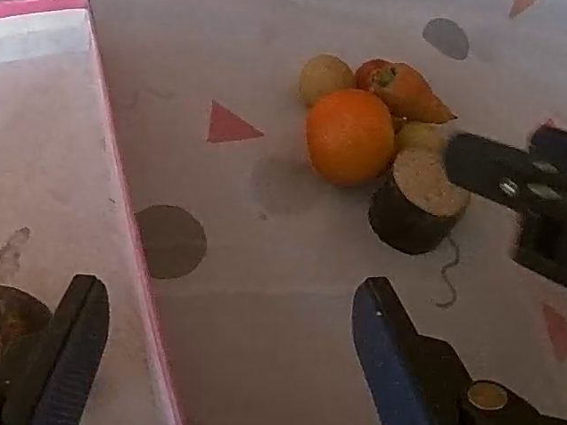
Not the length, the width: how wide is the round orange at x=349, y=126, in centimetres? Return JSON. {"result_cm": 3.4}
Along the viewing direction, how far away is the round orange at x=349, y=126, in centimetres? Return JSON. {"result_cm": 20.3}
